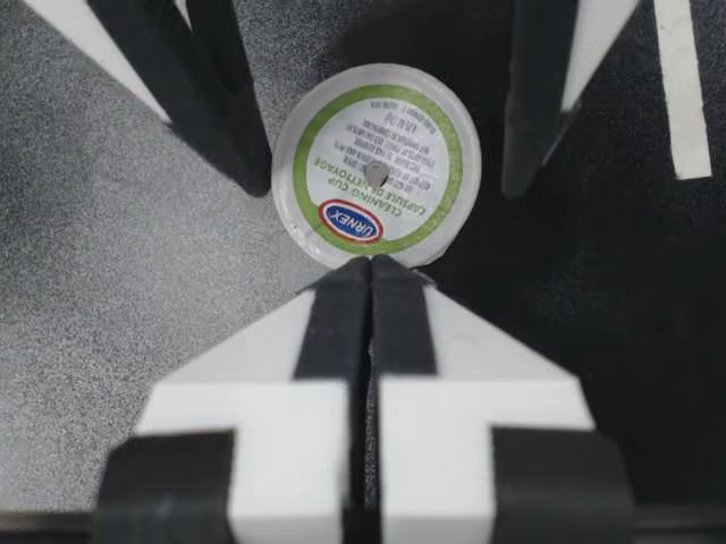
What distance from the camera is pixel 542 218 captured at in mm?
193

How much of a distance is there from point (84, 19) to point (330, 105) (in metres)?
0.063

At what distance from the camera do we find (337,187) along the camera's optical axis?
6.36 inches

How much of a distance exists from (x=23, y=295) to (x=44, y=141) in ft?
0.169

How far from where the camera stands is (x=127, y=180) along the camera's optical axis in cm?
22.9

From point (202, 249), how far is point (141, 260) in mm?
21

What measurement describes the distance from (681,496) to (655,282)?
53 mm

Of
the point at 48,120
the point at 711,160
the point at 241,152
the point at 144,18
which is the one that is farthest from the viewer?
the point at 48,120

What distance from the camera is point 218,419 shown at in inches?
2.63

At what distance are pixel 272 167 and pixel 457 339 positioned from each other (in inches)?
3.65

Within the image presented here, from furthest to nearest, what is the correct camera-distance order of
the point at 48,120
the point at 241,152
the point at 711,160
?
1. the point at 48,120
2. the point at 711,160
3. the point at 241,152

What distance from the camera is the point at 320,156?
0.162m

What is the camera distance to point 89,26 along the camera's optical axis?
10.9 centimetres

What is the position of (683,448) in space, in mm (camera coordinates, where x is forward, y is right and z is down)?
(178, 80, 41)

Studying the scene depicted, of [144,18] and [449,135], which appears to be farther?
[449,135]

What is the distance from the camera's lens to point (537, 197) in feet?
0.637

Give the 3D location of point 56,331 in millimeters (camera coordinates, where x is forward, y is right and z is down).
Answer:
(230, -97, 16)

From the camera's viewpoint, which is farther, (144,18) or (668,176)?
(668,176)

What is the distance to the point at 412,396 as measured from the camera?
0.227 ft

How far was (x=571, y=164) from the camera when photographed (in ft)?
0.633

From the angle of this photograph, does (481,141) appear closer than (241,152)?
No

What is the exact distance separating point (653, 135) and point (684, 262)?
0.113ft

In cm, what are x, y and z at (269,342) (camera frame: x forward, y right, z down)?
(8.3, -1.0, 0.7)
